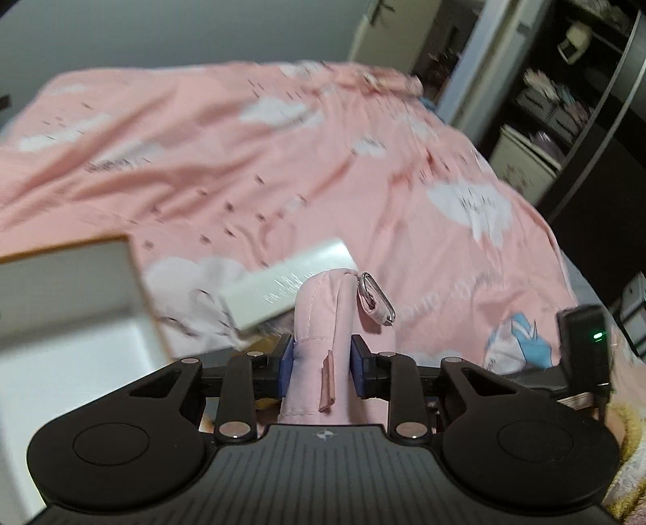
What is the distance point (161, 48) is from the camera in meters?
1.207

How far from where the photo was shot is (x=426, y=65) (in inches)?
137.06

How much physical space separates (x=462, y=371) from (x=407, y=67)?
263.2 centimetres

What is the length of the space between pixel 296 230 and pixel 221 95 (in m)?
0.388

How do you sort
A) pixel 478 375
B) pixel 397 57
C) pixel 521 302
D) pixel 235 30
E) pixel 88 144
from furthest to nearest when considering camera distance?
pixel 397 57 → pixel 235 30 → pixel 88 144 → pixel 521 302 → pixel 478 375

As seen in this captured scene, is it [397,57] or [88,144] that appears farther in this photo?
[397,57]

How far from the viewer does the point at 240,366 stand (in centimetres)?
9.1

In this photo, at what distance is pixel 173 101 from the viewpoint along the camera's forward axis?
1.560 feet

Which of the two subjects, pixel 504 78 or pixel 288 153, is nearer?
pixel 288 153

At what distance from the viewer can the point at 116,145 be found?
1.344 feet

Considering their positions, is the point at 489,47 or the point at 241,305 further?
the point at 489,47

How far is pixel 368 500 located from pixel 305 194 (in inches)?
18.35

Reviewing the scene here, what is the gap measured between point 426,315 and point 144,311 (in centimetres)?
28.6

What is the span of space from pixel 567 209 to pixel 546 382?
1919 millimetres

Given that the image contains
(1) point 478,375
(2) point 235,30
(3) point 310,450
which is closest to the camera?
(3) point 310,450

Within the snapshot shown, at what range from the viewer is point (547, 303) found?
29.3cm

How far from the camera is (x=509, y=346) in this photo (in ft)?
0.901

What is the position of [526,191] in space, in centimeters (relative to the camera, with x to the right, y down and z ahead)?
(141.7, -55.8, 172.2)

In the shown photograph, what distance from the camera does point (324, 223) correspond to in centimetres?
40.1

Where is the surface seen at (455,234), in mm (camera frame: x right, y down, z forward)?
(181, -49, 387)

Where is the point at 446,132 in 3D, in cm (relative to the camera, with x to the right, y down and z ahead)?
(41.0, -46.4, 88.0)

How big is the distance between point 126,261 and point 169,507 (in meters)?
0.270

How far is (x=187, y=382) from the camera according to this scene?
7.7cm
